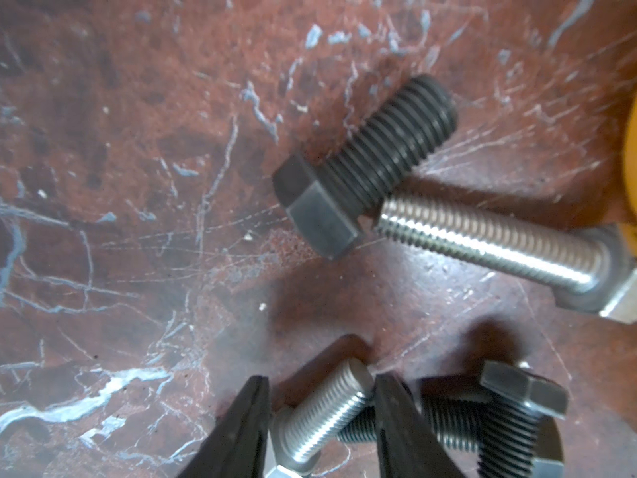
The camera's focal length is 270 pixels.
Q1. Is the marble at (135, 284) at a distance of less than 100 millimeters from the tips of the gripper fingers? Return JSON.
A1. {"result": true}

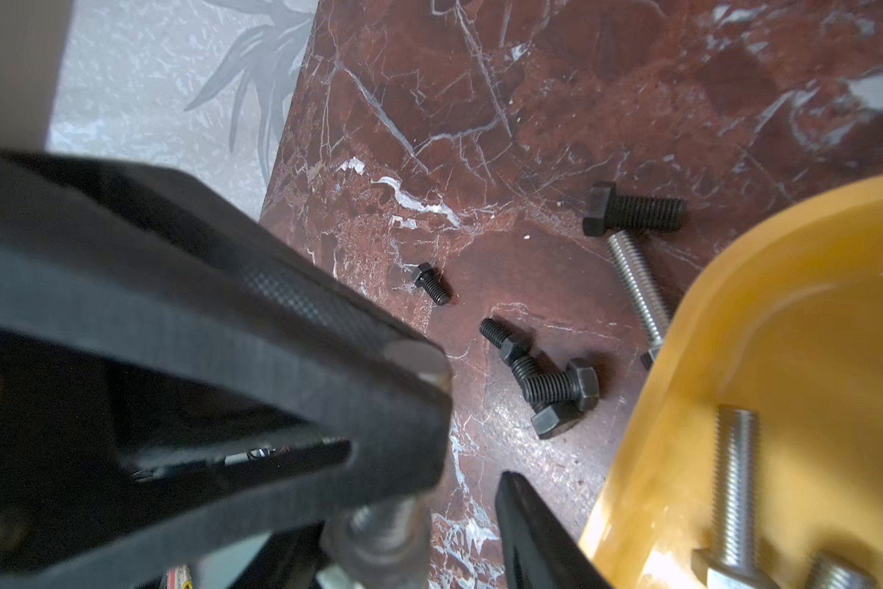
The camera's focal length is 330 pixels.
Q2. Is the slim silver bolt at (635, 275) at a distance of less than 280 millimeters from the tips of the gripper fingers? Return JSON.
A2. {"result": true}

